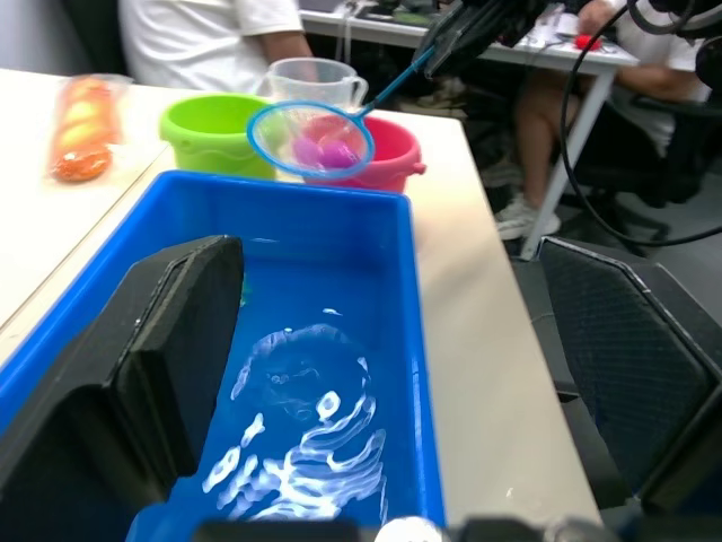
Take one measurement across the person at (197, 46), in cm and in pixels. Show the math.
Real span ≈ 37.8 cm
Edge pixels: (123, 46), (309, 46)
Apparent span = 309 - 123 = 186 px
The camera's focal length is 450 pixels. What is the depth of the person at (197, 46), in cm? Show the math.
Distance from the camera = focal length × real span / apparent span = 450 × 37.8 / 186 = 91.5 cm
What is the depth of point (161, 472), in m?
0.066
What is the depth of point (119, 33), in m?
0.913
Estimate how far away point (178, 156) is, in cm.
38.0
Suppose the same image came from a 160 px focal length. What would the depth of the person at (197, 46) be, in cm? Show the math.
Distance from the camera = focal length × real span / apparent span = 160 × 37.8 / 186 = 32.5 cm
